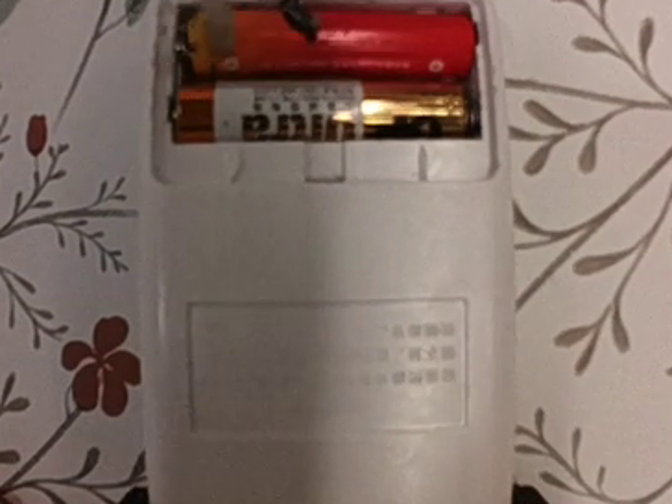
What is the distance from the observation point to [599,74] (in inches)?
3.95

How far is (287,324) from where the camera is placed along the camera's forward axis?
0.272 feet

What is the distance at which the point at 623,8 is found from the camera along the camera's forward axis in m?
0.100

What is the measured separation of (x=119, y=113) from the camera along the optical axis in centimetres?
11.3

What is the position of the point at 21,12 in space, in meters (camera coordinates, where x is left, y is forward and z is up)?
(0.069, 0.118, 0.051)

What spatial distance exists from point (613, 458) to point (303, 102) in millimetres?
78

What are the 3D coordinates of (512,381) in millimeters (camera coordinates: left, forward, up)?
(-25, 86, -19)

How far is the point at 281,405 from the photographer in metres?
0.082

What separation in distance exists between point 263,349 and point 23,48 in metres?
0.086

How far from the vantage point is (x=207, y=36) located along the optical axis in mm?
87

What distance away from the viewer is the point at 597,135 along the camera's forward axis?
0.328 ft

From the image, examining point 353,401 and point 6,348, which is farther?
point 6,348

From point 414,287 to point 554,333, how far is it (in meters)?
0.032

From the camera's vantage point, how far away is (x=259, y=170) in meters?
0.085

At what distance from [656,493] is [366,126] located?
80 mm

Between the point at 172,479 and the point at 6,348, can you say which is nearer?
the point at 172,479
